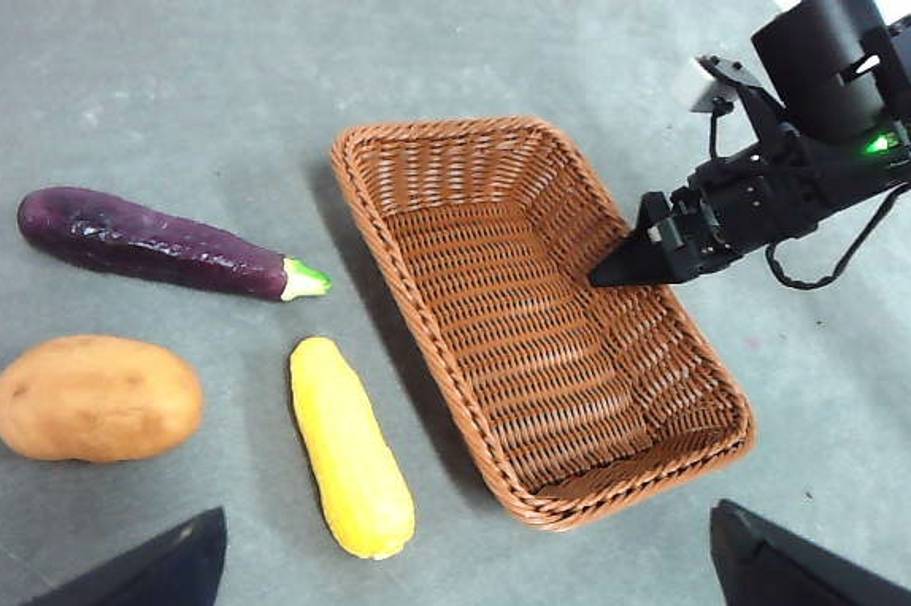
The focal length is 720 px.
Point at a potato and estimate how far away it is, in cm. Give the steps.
Location: (83, 397)
Edges: (96, 335), (96, 460)
Size in pixels = 460 - 335 = 125 px
True size ≈ 6.0 cm
Distance from the camera = focal length × true size / size in pixels = 720 × 6.0 / 125 = 34.6 cm
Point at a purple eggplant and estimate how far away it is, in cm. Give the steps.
Location: (89, 229)
Edges: (165, 279), (182, 218)
Size in pixels = √((182 - 165)² + (279 - 218)²) = 63 px
True size ≈ 3.7 cm
Distance from the camera = focal length × true size / size in pixels = 720 × 3.7 / 63 = 42.3 cm
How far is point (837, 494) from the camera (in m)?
0.534
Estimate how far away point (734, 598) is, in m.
0.123
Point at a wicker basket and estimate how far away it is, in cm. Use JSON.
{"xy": [591, 397], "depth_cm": 49.2}
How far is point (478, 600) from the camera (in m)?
0.399
